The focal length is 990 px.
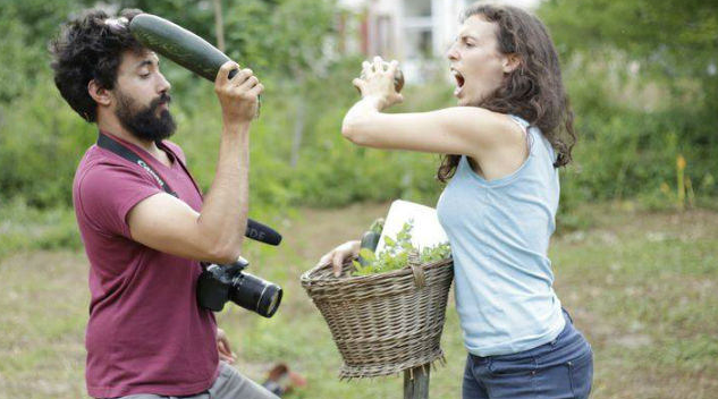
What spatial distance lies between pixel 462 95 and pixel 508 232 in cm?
43

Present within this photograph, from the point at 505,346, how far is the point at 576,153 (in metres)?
9.76

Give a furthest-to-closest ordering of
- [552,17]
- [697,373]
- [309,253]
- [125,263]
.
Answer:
[552,17] > [309,253] > [697,373] > [125,263]

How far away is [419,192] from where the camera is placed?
11.0 meters

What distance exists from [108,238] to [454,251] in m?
0.95

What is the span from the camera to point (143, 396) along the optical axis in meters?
2.69

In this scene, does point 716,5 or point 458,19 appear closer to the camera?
point 458,19

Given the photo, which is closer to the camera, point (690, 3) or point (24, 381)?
point (24, 381)

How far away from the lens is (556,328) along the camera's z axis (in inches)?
104

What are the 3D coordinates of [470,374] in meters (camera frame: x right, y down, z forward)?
(0.31, 0.49, 2.79)

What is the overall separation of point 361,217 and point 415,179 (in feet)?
2.46

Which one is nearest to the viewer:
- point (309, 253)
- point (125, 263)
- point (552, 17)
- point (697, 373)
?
point (125, 263)

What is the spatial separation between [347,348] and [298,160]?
29.4 feet

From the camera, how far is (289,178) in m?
9.22

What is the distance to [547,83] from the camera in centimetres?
271

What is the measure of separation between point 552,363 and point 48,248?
26.7 feet

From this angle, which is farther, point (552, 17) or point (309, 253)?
point (552, 17)

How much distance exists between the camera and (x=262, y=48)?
26.5 feet

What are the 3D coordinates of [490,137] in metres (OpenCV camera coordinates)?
(0.34, -0.16, 2.60)

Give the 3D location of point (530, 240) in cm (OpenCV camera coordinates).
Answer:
(45, 11, 263)

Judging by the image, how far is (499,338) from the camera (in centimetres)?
261

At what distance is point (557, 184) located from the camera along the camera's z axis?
2.84m

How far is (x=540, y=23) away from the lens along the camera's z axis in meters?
2.77
